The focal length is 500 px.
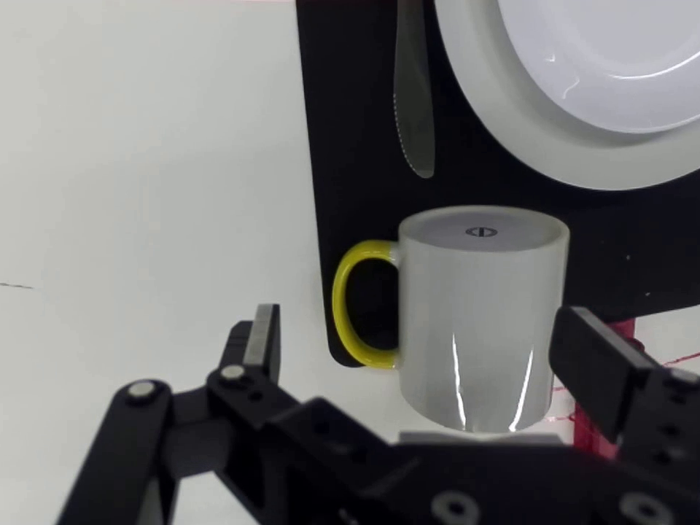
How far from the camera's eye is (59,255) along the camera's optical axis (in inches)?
9.88

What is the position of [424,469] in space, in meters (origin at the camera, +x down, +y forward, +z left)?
(0.033, 0.081, -0.012)

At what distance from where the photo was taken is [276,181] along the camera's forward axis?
0.875 ft

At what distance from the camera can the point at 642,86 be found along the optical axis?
0.274 meters

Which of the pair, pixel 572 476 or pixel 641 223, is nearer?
pixel 572 476

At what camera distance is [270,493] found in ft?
0.319

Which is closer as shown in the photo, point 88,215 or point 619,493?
point 619,493

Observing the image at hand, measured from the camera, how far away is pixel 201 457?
10.8cm

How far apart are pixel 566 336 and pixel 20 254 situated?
9.95 inches

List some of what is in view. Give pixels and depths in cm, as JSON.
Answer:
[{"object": "black rectangular placemat", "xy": [345, 109], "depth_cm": 26.2}]

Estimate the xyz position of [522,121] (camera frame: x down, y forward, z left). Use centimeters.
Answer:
(-7.2, 26.2, -8.8)

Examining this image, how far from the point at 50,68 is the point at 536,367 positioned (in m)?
0.272

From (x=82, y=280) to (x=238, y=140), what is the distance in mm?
112

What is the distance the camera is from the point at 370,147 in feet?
0.894

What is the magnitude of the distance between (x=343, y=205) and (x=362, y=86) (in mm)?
63

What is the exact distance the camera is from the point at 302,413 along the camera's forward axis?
0.308 feet

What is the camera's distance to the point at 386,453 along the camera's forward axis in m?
0.085

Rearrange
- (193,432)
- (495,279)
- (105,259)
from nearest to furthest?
(193,432) < (495,279) < (105,259)
